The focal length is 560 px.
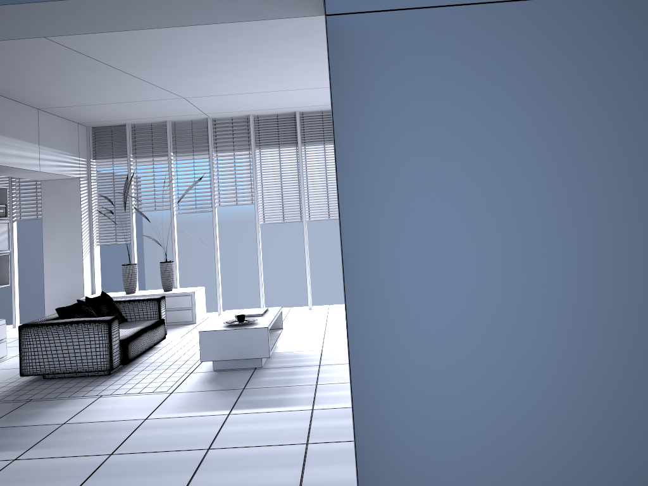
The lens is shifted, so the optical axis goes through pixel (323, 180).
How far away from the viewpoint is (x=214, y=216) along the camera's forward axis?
8.59 metres

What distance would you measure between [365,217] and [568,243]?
33.2 inches

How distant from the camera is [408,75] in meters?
2.37

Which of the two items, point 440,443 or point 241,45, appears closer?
point 440,443

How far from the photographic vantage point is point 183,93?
7.08 meters

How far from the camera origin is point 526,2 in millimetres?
2378

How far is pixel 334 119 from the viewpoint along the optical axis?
2.37 metres

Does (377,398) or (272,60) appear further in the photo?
(272,60)

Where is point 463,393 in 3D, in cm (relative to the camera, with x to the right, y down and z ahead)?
(57, 87, 228)

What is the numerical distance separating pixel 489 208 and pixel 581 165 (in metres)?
0.42

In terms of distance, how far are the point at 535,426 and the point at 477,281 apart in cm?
62

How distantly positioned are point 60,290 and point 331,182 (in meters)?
4.38

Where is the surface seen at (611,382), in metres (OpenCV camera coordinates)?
(1.17, 0.82, 2.26)

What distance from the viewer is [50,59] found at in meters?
5.37

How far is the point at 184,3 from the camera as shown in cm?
218

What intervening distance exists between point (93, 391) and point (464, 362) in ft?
12.3

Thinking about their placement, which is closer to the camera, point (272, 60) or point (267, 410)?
point (267, 410)

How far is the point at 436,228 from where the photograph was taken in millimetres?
2326

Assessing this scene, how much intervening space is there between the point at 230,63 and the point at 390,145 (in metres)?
3.92

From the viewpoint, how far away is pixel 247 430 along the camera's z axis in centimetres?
367

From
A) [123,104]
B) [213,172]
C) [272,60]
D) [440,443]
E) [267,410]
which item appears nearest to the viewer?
[440,443]

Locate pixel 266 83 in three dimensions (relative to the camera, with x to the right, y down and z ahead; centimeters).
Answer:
(-71, -119, 685)

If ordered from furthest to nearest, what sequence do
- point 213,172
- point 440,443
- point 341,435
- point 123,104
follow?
point 213,172 > point 123,104 > point 341,435 > point 440,443
